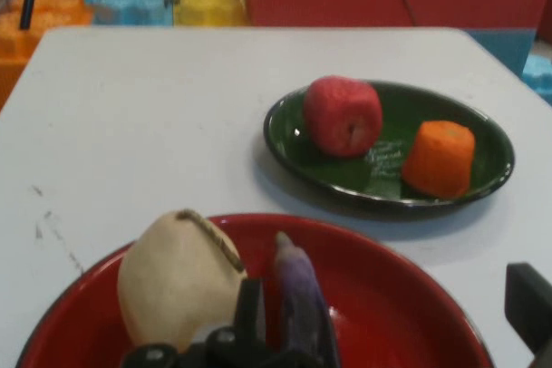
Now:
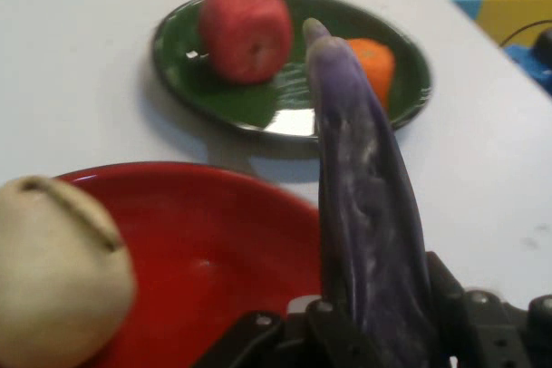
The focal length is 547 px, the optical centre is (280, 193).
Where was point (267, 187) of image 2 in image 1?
[359, 238]
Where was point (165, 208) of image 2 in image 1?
[273, 252]
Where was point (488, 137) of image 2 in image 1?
out of view
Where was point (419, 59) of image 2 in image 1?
[501, 141]
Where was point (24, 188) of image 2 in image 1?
[181, 218]
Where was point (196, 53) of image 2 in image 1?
[301, 132]
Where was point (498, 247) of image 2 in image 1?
out of view
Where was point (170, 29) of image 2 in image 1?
[280, 112]
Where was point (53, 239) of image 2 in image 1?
[199, 257]
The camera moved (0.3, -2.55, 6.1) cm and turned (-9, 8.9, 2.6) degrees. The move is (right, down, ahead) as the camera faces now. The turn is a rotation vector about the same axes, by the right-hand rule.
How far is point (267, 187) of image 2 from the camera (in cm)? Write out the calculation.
Match in image 1: (359, 238)
Lens distortion: small
Without the rotation = (359, 238) rotated by (9, -8.9, -2.6) degrees = (273, 150)
Shift in y = 150 - 187 = -37 px
Pixels from centre = 150 - 193 = -43 px
Depth = (focal length × move down - pixels from centre × move ahead) / shift = (547 × (-2.55) - (-43) × 6.1) / (-37) = (-1394.85 - (-262.3)) / (-37) = -1132.55 / (-37) = 30.6 cm
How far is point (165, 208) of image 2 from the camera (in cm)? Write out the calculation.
Match in image 1: (273, 252)
Lens distortion: small
Without the rotation = (273, 252) rotated by (9, -8.9, -2.6) degrees = (188, 168)
Shift in y = 168 - 208 = -40 px
Pixels from centre = 168 - 193 = -25 px
Depth = (focal length × move down - pixels from centre × move ahead) / shift = (547 × (-2.55) - (-25) × 6.1) / (-40) = (-1394.85 - (-152.5)) / (-40) = -1242.35 / (-40) = 31.1 cm
